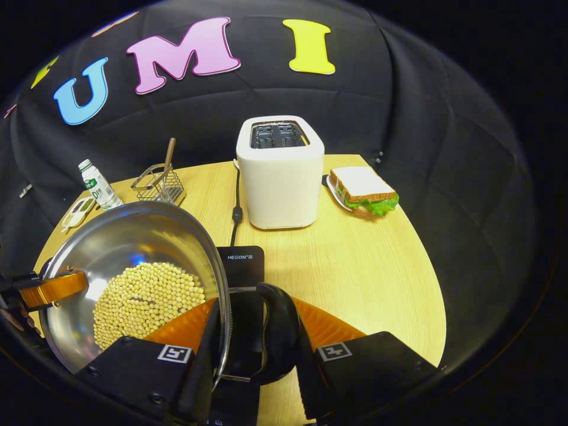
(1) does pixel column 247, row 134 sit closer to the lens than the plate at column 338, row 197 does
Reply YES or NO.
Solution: YES
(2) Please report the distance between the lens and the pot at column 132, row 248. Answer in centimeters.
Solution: 17.8 centimeters
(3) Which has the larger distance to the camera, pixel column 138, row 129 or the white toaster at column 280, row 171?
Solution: pixel column 138, row 129
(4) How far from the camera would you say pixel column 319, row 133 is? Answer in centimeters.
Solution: 64.6 centimeters
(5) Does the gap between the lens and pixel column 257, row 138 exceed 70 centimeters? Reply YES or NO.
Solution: NO
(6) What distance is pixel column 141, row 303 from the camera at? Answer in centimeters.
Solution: 14.2 centimeters
